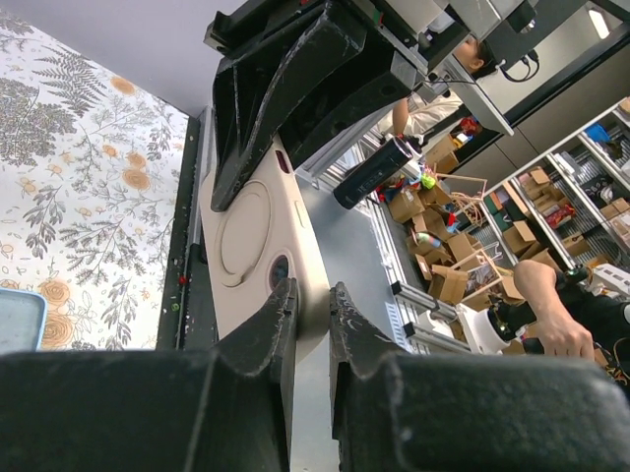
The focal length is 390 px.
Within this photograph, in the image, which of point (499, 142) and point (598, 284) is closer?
point (598, 284)

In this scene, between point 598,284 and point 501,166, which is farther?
point 501,166

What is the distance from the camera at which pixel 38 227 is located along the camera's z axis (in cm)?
42.7

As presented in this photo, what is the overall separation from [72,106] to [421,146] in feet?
4.01

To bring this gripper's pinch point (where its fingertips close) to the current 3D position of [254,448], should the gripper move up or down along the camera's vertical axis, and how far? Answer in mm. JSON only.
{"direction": "down", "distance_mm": 18}

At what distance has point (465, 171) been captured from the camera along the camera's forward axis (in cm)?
474.3

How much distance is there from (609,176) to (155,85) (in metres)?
4.02

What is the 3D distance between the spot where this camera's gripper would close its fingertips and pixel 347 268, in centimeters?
68.5

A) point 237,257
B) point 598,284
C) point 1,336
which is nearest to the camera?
point 237,257

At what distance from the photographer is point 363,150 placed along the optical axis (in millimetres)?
1352

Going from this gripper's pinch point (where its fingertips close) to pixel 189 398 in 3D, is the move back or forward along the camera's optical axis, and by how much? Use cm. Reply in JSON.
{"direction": "back", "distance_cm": 10.9}

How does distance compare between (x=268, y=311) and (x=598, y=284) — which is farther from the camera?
(x=598, y=284)

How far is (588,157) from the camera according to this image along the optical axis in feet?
11.88

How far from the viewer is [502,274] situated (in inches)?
125.31

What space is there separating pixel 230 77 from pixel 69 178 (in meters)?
0.39

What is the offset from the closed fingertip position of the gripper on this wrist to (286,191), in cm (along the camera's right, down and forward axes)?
(-1.2, -4.2, 3.4)

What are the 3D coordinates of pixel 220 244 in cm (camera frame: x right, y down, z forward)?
(-5.4, 0.3, 21.7)

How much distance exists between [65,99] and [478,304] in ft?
9.98

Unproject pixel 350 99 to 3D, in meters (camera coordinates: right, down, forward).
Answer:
(0.017, -0.069, 0.188)

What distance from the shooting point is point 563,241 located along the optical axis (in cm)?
353.9

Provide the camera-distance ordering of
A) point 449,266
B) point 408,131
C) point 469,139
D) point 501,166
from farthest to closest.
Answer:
1. point 469,139
2. point 501,166
3. point 449,266
4. point 408,131

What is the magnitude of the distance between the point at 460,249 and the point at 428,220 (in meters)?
0.38

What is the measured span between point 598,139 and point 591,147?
0.346ft

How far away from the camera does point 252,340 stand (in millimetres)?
86

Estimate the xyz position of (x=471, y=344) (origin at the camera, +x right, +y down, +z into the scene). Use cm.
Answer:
(39.5, 26.9, 97.6)

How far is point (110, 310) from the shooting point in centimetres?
43.0

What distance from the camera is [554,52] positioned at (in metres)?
3.99
